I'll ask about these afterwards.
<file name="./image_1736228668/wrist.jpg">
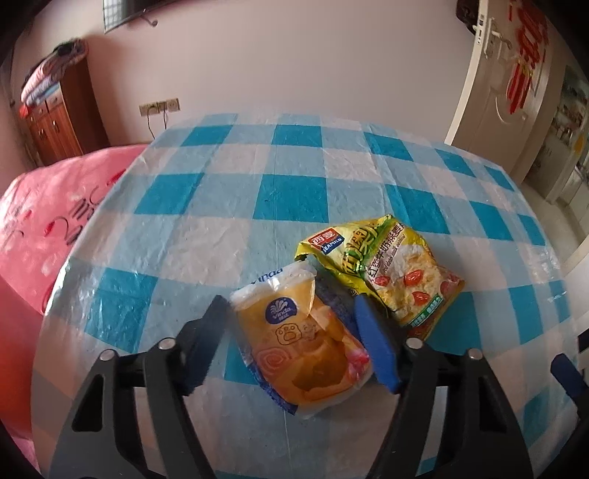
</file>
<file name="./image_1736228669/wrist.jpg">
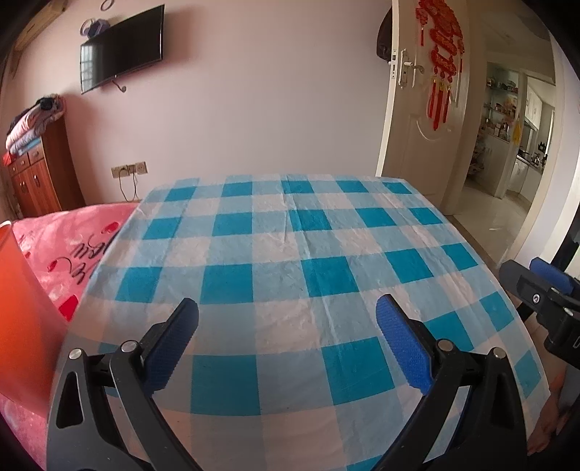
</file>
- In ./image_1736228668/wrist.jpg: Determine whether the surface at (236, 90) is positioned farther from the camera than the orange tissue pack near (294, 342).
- yep
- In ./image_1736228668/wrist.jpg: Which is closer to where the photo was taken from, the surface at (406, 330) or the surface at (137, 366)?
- In the comparison between the surface at (406, 330) and the surface at (137, 366), the closer to the camera is the surface at (137, 366).
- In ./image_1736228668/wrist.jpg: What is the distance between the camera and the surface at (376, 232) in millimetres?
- The camera is separated from the surface at (376, 232) by 118 millimetres.
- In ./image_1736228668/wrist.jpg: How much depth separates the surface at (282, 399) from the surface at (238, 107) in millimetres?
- Along the depth axis, the surface at (238, 107) lies beyond the surface at (282, 399) by 1054 millimetres.
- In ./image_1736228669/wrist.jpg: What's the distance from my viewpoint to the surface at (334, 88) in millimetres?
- The distance between the lens and the surface at (334, 88) is 1101 millimetres.
